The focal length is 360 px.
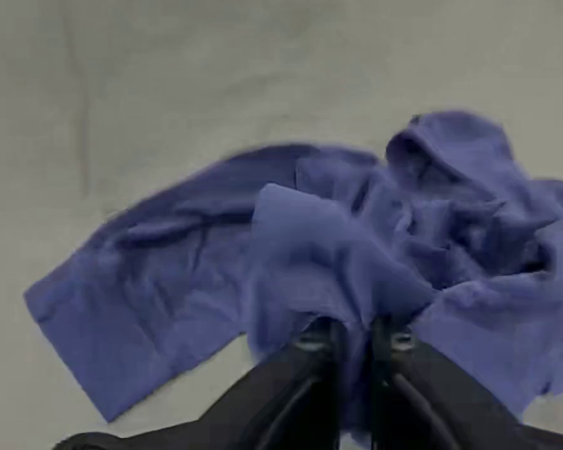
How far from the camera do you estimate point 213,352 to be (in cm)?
19.0

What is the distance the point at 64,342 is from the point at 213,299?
0.304 feet

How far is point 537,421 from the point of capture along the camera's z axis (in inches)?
8.33

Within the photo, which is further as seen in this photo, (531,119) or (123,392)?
(531,119)

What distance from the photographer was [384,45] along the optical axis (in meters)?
0.281

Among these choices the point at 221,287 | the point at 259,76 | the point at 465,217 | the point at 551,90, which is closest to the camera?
the point at 221,287

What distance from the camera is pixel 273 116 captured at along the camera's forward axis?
0.242 m

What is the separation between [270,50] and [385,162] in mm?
124

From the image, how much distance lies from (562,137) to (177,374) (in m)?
0.412

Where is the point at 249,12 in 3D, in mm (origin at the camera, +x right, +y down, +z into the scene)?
(-32, -172, 263)

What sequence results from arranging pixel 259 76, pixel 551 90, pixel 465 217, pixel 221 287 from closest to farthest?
pixel 221 287
pixel 465 217
pixel 259 76
pixel 551 90

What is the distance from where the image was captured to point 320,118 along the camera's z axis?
24.8 centimetres

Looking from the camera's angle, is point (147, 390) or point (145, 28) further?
point (145, 28)

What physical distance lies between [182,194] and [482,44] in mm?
341

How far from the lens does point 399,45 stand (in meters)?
0.284

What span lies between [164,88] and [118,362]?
0.572 feet

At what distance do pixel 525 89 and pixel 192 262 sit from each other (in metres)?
0.368

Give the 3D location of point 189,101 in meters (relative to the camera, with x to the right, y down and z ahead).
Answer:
(-0.065, -0.081, 0.233)

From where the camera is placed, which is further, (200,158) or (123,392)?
(200,158)

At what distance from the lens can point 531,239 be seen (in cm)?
18.6

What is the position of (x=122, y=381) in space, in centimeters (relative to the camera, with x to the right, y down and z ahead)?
(-8.7, 8.5, 17.6)

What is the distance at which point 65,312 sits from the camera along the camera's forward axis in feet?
0.587

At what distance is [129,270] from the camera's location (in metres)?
0.198
